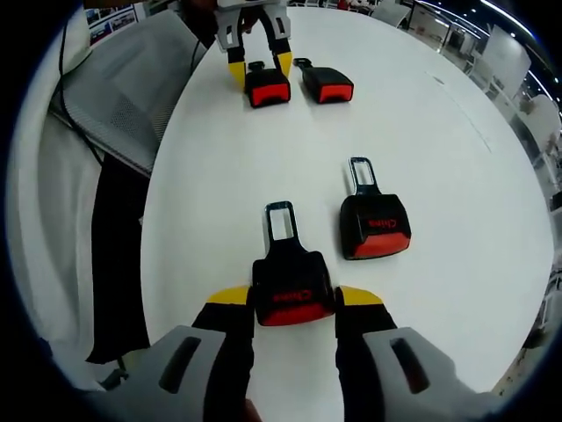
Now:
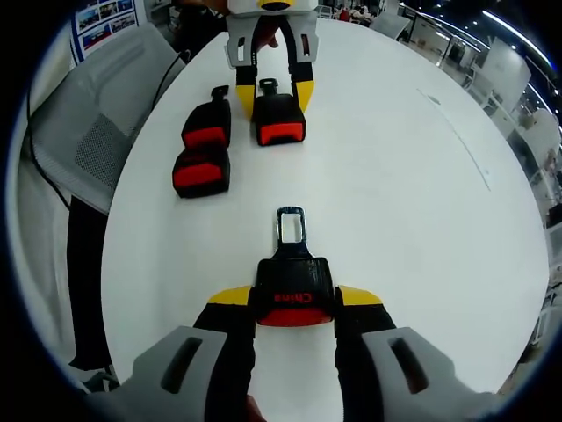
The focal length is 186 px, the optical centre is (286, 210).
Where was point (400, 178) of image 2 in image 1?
[416, 133]
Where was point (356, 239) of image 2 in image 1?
[394, 170]
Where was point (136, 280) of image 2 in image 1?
[194, 218]
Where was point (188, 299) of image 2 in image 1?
[260, 223]
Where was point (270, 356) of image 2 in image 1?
[345, 268]
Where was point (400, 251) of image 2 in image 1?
[426, 183]
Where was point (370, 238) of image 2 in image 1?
[403, 170]
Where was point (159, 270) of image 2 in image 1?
[224, 203]
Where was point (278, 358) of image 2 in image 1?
[353, 269]
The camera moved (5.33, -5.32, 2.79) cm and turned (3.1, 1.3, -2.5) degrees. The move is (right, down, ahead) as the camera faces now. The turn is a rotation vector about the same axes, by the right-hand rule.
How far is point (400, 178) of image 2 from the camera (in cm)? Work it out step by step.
Match in image 1: (416, 133)
Lens distortion: too large to triangulate
Depth by eye ≈ 18.4 cm
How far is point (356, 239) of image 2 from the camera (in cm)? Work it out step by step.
Match in image 1: (394, 170)
Lens distortion: too large to triangulate
Depth by eye ≈ 15.0 cm
